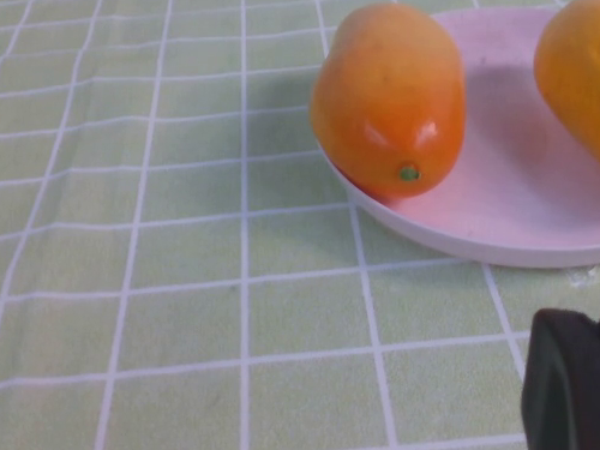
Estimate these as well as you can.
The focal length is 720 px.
The surface at (x=204, y=413) and the surface at (x=327, y=325) sit about 5.5 cm from each other.
Between the surface at (x=585, y=427) and the surface at (x=204, y=413), the nearer to the camera turns out to be the surface at (x=585, y=427).
The surface at (x=382, y=17) lies at a distance from the surface at (x=157, y=313) of about 16.2 cm.
Seen from the camera, of the surface at (x=382, y=17) and the surface at (x=327, y=325) the further one is the surface at (x=382, y=17).
